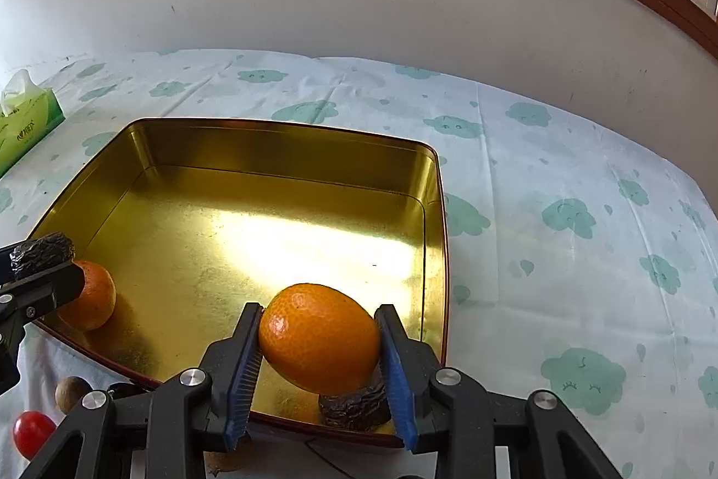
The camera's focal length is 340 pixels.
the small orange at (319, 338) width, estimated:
3.8 cm
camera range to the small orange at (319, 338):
9.3 cm
